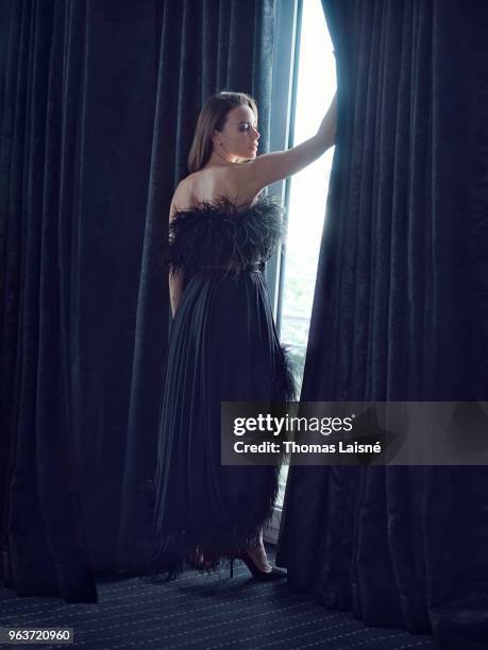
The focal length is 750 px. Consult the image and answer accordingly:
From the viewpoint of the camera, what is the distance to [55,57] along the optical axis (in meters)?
2.51

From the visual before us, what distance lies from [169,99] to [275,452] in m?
1.19

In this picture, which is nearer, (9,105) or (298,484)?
(298,484)

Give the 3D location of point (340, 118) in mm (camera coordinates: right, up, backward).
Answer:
(259, 554, -2002)

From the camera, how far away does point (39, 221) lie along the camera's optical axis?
8.14ft

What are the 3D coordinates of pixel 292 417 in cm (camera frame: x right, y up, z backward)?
(14, -27, -214)

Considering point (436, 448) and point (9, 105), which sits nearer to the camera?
point (436, 448)

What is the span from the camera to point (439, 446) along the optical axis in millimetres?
1847

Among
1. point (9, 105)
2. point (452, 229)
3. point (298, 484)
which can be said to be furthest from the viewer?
point (9, 105)

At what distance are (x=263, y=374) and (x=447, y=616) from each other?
763 millimetres

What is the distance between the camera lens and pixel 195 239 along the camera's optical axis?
6.70ft

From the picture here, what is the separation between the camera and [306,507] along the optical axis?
2.10 metres

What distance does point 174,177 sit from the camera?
7.93ft

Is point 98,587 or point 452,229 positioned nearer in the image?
point 452,229

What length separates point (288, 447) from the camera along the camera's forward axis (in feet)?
7.02

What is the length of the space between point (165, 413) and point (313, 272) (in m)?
0.81

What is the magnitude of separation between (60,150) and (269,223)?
0.87 meters

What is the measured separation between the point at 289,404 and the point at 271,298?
60 cm

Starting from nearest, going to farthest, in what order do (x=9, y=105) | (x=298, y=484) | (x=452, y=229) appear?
(x=452, y=229)
(x=298, y=484)
(x=9, y=105)

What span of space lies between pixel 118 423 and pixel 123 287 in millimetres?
457

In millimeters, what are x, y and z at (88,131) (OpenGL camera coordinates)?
(-510, 638, -2459)

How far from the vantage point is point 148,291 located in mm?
2408

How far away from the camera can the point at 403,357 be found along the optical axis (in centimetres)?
189
